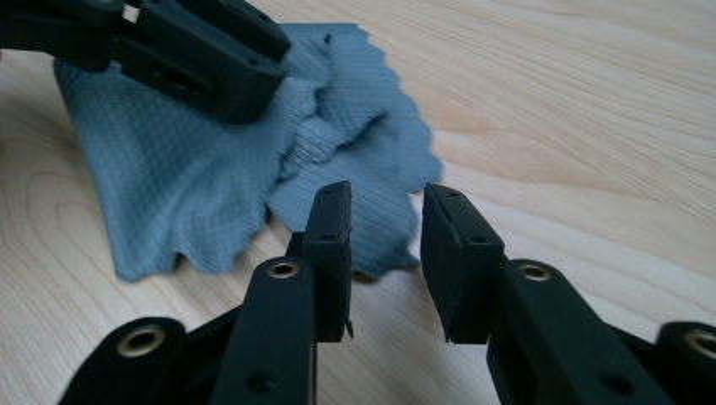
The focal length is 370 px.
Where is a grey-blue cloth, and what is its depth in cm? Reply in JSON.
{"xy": [193, 172], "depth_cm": 12.8}
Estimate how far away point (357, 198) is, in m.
0.110
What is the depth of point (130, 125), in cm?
12.5
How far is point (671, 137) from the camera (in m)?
0.141
